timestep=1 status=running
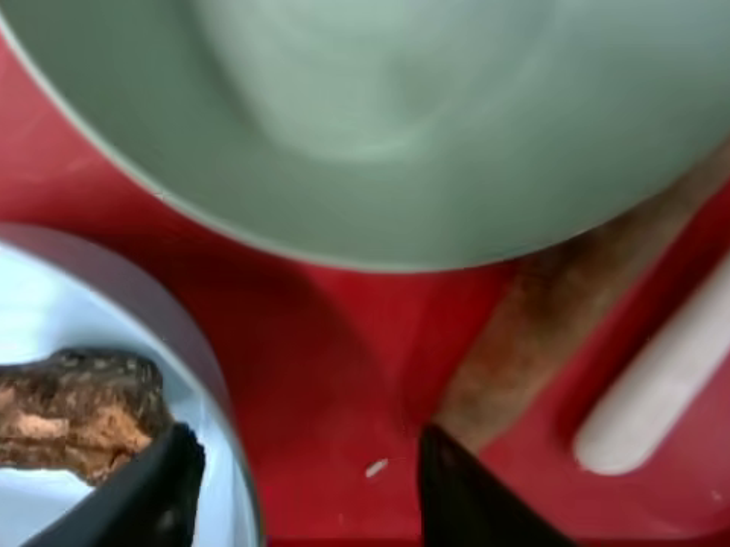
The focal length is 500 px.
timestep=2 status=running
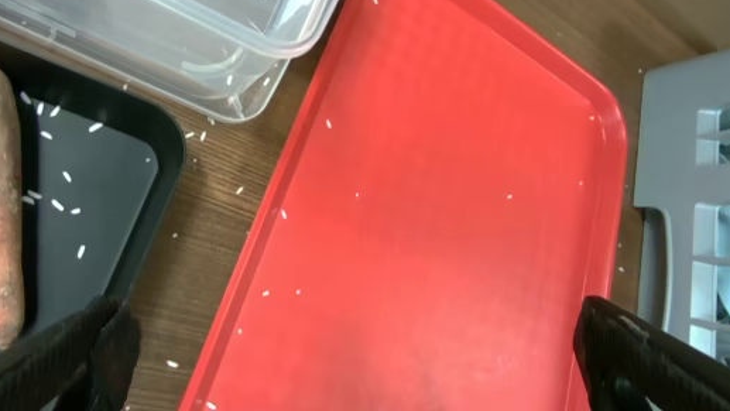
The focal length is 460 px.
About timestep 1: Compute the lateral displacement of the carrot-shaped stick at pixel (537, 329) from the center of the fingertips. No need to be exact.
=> Right by 6 centimetres.
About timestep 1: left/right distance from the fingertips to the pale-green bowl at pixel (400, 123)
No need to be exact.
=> Right by 2 centimetres.
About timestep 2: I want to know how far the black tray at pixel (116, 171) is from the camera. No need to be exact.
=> About 24 centimetres.
